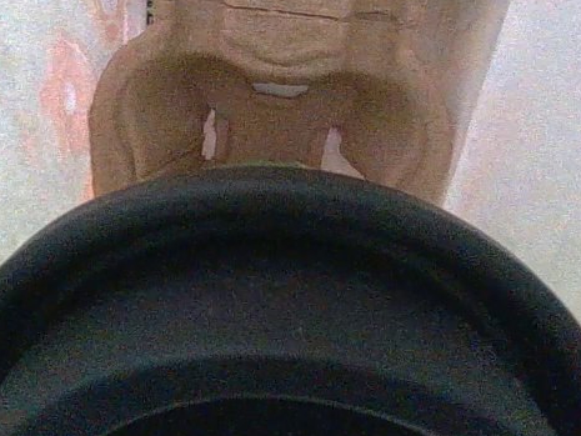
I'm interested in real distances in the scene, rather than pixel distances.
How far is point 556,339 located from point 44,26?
0.611 feet

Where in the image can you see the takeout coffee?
(273, 324)

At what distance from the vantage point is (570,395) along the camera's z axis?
0.232ft

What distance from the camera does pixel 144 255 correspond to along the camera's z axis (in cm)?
6.1

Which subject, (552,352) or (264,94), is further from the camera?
(264,94)

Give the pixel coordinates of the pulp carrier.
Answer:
(273, 123)

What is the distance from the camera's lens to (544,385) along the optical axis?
0.072 metres

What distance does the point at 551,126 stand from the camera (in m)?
0.190

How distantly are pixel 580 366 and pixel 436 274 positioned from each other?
0.024 metres

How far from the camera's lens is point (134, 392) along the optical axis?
4.6 centimetres

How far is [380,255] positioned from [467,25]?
0.134 m

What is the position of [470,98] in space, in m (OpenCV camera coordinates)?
(0.065, -0.044, 0.182)

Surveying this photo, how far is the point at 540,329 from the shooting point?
66mm

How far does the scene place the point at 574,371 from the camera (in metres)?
0.068

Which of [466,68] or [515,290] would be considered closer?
[515,290]

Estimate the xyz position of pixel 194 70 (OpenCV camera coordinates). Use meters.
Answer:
(-0.034, -0.053, 0.171)

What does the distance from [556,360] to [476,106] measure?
13.4 cm

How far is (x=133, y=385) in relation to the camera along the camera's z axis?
0.046m
